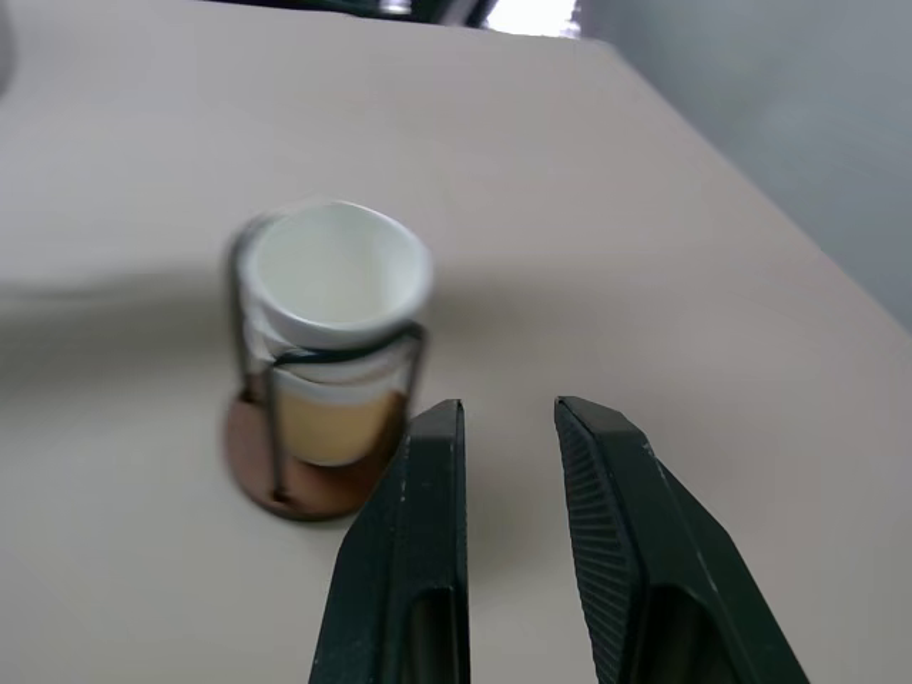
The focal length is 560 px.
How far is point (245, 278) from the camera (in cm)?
20.4
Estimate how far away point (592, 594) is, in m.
0.077
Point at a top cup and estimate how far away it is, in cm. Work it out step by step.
Pixel: (337, 274)
Edge pixels: (251, 299), (427, 251)
Apparent size = sqrt((427 - 251)^2 + (299 - 251)^2) = 182 px
Physical size ≈ 7.0 cm
Depth = focal length * physical size / apparent size = 560 * 7.0 / 182 = 21.5 cm
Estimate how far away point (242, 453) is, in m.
0.283
